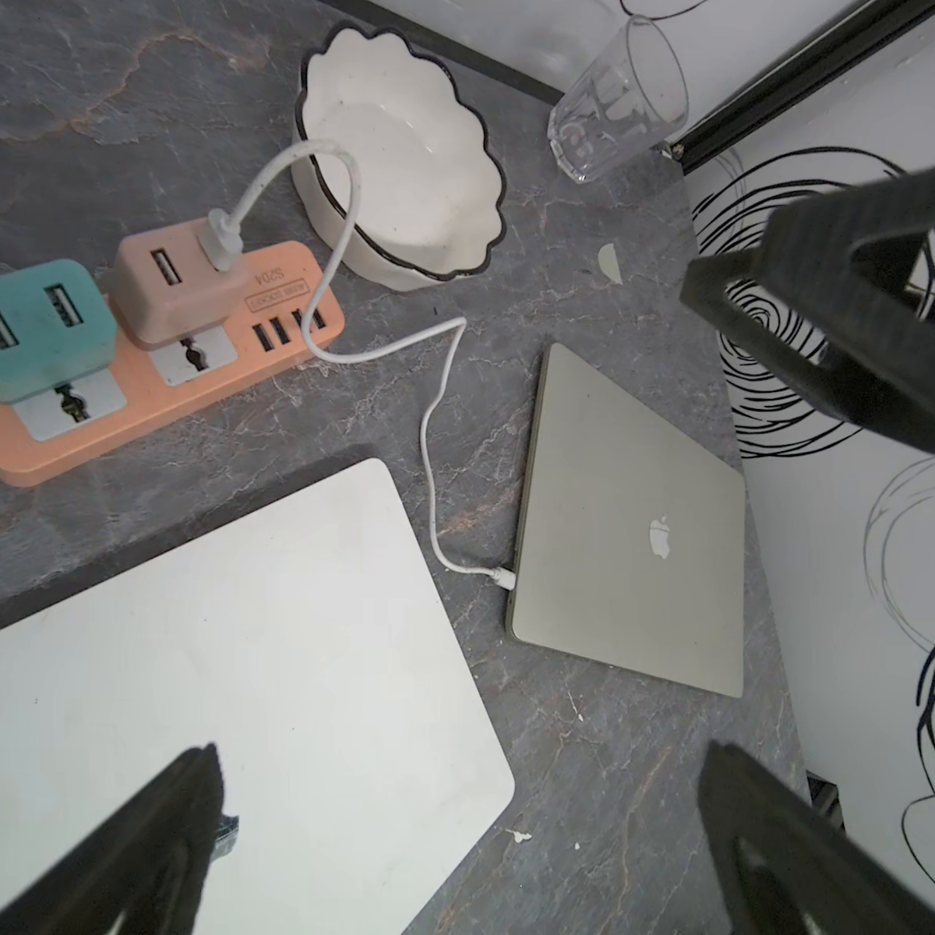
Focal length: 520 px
Measure how far the teal charger sits above or below the gripper's centerline in the wrist view.
a) down by 0.055 m b) up by 0.055 m
b
Find the left/right offset of the orange power strip relative to the tips of the gripper.
a) right by 0.093 m b) left by 0.093 m
b
Give the two-axis move, ignoring depth, that centers the gripper on the scalloped bowl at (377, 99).
a) left by 0.050 m and up by 0.137 m b) left by 0.050 m and down by 0.137 m c) right by 0.050 m and up by 0.137 m d) right by 0.050 m and down by 0.137 m
a
How far must I push the gripper forward so the fingertips line up with the teal charger?
a) 0.097 m b) 0.059 m
a
With respect to the gripper, is the teal charger located on the left or on the right?
a) left b) right
a
